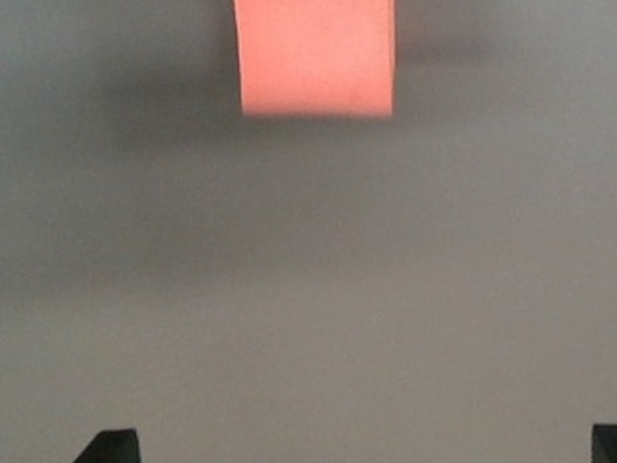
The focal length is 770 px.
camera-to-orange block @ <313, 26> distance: 12 inches
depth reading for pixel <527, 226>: 16 inches
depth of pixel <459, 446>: 20 inches
